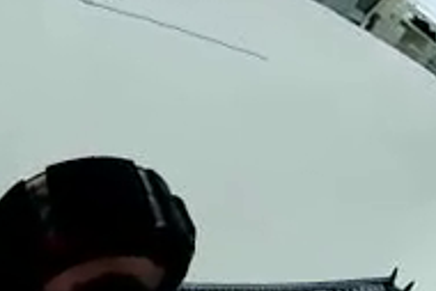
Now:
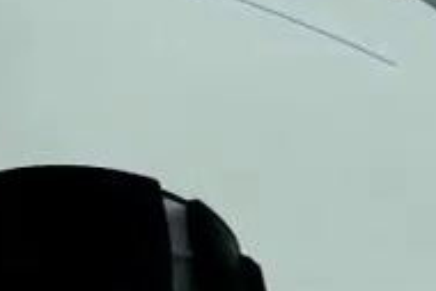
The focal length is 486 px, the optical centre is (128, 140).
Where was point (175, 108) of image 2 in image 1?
[101, 113]
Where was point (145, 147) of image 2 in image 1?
[87, 143]
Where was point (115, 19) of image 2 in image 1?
[46, 45]
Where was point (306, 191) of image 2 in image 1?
[199, 165]
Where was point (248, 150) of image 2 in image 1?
[155, 139]
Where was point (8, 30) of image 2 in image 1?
out of view
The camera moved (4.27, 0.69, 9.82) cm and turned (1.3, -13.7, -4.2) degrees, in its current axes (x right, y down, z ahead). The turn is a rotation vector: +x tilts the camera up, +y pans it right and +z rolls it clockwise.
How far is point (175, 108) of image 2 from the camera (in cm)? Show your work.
Match in image 1: (101, 113)
Lens distortion: small
Without the rotation = (101, 113) rotated by (-1.3, 13.7, 4.2) degrees = (220, 126)
Shift in x = 220 - 175 = 45 px
Pixels from centre = 220 - 128 = 92 px
Depth = (focal length * move right - pixels from centre * move ahead) / shift = (486 * 4.27 - 92 * 9.82) / 45 = (2075.22 - 903.44) / 45 = 1171.78 / 45 = 26.0 cm
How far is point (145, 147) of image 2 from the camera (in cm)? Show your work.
Match in image 1: (87, 143)
Lens distortion: small
Without the rotation = (87, 143) rotated by (-1.3, 13.7, 4.2) degrees = (203, 155)
Shift in x = 203 - 145 = 58 px
Pixels from centre = 203 - 128 = 75 px
Depth = (focal length * move right - pixels from centre * move ahead) / shift = (486 * 4.27 - 75 * 9.82) / 58 = (2075.22 - 736.5) / 58 = 1338.72 / 58 = 23.1 cm
